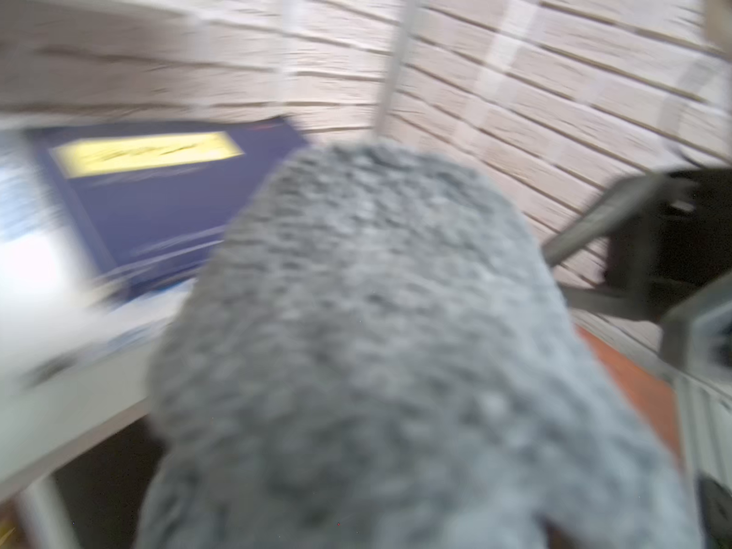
The spot at (573,20) vs the spot at (454,57): is the first one farther from the camera? Answer yes or no. Answer: no
the depth at the spot at (653,378)? Use a full sentence. Answer: Seen from the camera, the spot at (653,378) lies at a depth of 519 millimeters.
Camera distance of the spot at (21,403)? Use a full sentence. Answer: The range from the camera to the spot at (21,403) is 100 millimeters.
Distance of the spot at (133,304) from the lens? Use a full sentence. Answer: As far as I can tell, the spot at (133,304) is 125 millimeters from the camera.
Does the spot at (617,161) sit beyond the 360 millimeters mark from the camera? Answer yes or no. Answer: yes
The spot at (653,378) and the spot at (454,57): distance? Use a full sentence. Answer: Taking depth into account, the spot at (653,378) and the spot at (454,57) are 628 millimeters apart.
What's the distance from my viewpoint to the spot at (662,202)? Use a full sentence. Answer: The distance from the camera to the spot at (662,202) is 142 millimeters.
